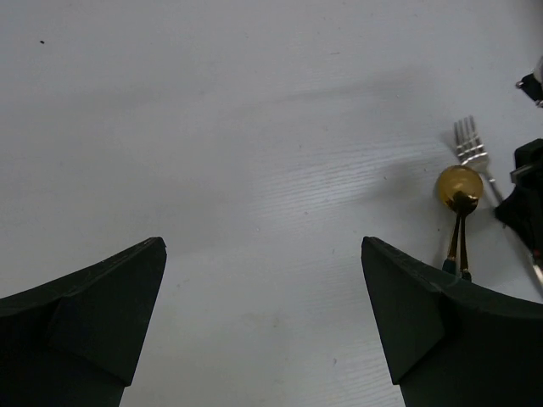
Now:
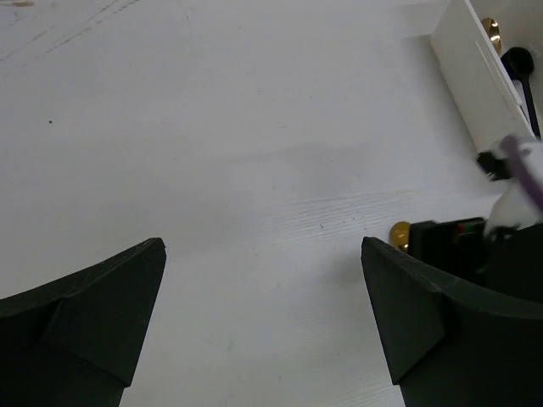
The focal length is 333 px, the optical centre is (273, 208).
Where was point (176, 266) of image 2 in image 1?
[208, 226]
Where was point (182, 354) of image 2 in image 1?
[218, 331]
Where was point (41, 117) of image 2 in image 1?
[28, 36]
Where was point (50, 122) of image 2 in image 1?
[41, 43]
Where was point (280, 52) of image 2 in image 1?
out of view
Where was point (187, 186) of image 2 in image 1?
[217, 127]
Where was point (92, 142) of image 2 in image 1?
[97, 70]
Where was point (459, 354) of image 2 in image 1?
on the gripper
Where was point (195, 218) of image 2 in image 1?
[229, 166]
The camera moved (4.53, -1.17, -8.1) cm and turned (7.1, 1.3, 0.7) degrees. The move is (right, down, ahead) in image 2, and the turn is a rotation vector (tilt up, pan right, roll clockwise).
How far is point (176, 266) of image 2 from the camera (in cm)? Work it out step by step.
In image 1: (208, 226)
Lens distortion: small
Corrected for the turn = (208, 226) rotated by (-7.1, -1.3, -0.7) degrees = (200, 269)
Shift in x = 200 − 176 = 24 px
Pixels from centre = 200 − 273 = -73 px
Depth = (focal length × move right − pixels from centre × move ahead) ÷ shift = (333 × 4.53 − (-73) × (-8.1)) ÷ 24 = (1508.49 − 591.3) ÷ 24 = 917.19 ÷ 24 = 38.2 cm
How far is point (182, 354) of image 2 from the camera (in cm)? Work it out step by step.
In image 1: (218, 331)
Lens distortion: small
Corrected for the turn = (218, 331) rotated by (-7.1, -1.3, -0.7) degrees = (209, 382)
Shift in y = 382 − 354 = 28 px
Pixels from centre = 382 − 208 = 174 px
Depth = (focal length × move down − pixels from centre × move ahead) ÷ shift = (333 × (-1.17) − 174 × (-8.1)) ÷ 28 = (-389.61 − (-1409.4)) ÷ 28 = 1019.79 ÷ 28 = 36.4 cm
